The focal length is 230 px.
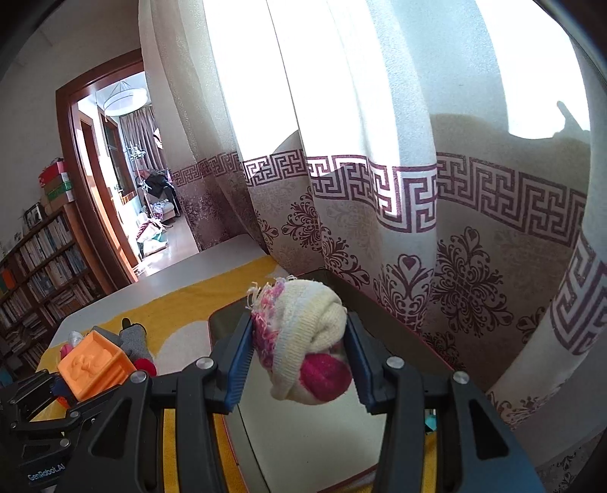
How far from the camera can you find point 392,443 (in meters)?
0.04

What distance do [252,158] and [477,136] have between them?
34.2 cm

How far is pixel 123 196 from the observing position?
2955 millimetres

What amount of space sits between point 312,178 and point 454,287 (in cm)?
21.4

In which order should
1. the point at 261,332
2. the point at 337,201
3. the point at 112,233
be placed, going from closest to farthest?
1. the point at 261,332
2. the point at 337,201
3. the point at 112,233

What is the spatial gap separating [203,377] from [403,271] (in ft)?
0.55

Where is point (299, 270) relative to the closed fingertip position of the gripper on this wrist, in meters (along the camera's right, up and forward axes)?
(0.000, 0.013, 0.356)

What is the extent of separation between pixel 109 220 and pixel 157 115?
2.32 metres

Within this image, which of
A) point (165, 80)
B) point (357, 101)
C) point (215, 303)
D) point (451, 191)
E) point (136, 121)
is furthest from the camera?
point (136, 121)

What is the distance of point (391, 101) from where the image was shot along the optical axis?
0.12 metres

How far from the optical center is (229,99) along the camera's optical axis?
0.32 metres

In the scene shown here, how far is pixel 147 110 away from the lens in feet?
11.30

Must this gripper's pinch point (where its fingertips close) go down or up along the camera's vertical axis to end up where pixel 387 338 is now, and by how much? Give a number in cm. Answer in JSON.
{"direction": "down", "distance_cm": 4.9}

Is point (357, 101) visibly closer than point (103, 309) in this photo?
Yes

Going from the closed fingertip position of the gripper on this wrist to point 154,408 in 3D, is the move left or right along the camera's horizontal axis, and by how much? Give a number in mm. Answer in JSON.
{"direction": "left", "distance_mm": 54}

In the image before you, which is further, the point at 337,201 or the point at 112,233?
the point at 112,233

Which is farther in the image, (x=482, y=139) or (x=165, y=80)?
(x=165, y=80)

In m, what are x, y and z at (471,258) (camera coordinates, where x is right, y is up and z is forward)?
(0.179, 0.001, 0.193)

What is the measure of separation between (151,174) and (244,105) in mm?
4510

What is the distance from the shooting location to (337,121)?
0.631ft

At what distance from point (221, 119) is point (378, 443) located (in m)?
0.60

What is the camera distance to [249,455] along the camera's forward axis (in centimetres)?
14.7

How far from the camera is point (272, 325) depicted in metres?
0.10

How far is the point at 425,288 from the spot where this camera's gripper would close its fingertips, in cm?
12.4

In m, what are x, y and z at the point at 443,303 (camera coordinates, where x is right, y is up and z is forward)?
(0.190, -0.059, 0.259)

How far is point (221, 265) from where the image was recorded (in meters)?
0.55

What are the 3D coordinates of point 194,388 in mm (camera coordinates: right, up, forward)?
(-35, -43, 63)
